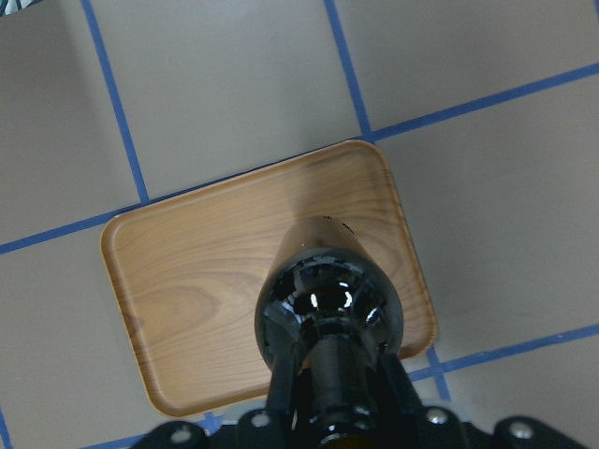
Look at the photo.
> Relative to the camera, is the spot at 270,108 farther off than the spot at 438,415? (yes/no)
Yes
> Tell me the distance from the viewpoint to the spot at 315,272. No need to be exact.
The camera is 20 cm from the spot at 315,272.
> Is the spot at 328,185 more distant from the camera than 20 cm? (yes/no)
Yes
> What's the camera depth reading for the spot at 229,63? No need to be exact.
It's about 45 cm away.
> Let me know the depth of the spot at 35,43. No need to be exact.
Around 46 cm.
> I need the actual distance from the spot at 315,272 to the spot at 229,63, not the on-screen one. No need to be exact.
About 32 cm.
